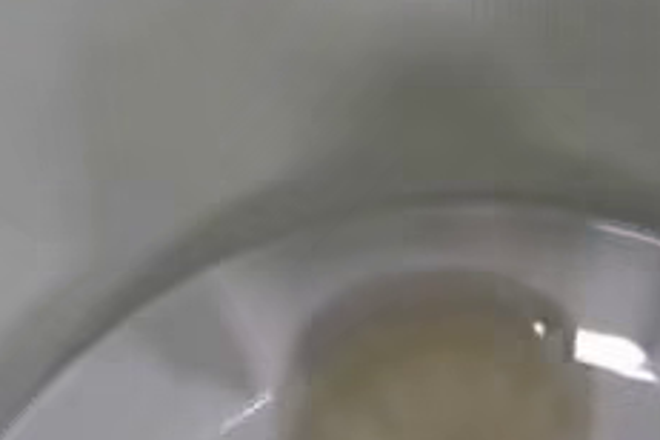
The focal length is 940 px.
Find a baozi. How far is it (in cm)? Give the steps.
Pixel: (432, 418)
Opposite edges: (278, 414), (592, 414)
Apparent span = 592 - 278 = 314 px
True span ≈ 8.7 cm
Depth = focal length · true span / apparent span = 940 · 8.7 / 314 = 26.0 cm
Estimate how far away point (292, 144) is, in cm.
26.5
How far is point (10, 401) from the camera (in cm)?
25.2
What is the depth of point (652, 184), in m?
0.275
